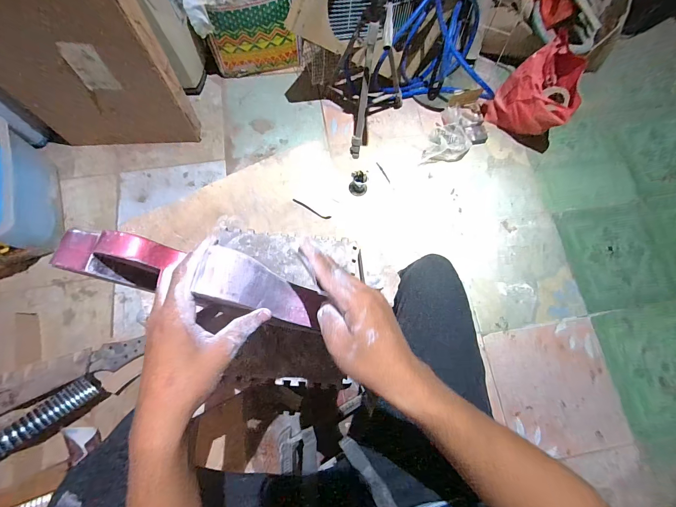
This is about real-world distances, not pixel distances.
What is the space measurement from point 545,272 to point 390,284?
76.6 centimetres

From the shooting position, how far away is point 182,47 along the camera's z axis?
111.7 cm

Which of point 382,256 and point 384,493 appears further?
point 382,256

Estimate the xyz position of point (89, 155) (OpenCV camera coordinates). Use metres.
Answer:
(-0.940, -0.371, 1.180)

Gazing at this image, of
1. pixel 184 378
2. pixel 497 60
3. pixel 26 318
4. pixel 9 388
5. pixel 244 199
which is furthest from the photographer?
pixel 497 60

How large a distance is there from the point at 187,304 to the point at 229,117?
3.900 feet

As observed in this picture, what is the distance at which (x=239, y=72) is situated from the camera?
1263 mm

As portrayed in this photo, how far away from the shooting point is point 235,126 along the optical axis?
1246mm

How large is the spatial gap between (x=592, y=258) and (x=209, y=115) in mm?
1557

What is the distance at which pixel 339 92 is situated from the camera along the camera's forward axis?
122.5cm

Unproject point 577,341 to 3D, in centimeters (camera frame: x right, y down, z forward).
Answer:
(80.9, 29.8, 105.3)

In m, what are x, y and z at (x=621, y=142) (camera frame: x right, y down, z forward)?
(1.081, -0.425, 1.188)

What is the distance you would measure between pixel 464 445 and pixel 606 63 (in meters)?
1.705

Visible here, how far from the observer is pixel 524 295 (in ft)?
3.552

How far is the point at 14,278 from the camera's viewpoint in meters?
1.046

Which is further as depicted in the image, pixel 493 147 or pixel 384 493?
pixel 493 147

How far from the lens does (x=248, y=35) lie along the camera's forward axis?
112.7 centimetres

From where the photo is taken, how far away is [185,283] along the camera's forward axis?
267 mm

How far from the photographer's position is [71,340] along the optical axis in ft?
3.283

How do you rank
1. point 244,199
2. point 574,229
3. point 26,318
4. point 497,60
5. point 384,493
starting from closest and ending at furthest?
point 384,493
point 244,199
point 26,318
point 574,229
point 497,60

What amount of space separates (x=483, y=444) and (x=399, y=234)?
0.938 meters

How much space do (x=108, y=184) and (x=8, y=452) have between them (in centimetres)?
84.6

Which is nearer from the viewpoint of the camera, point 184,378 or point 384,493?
point 184,378
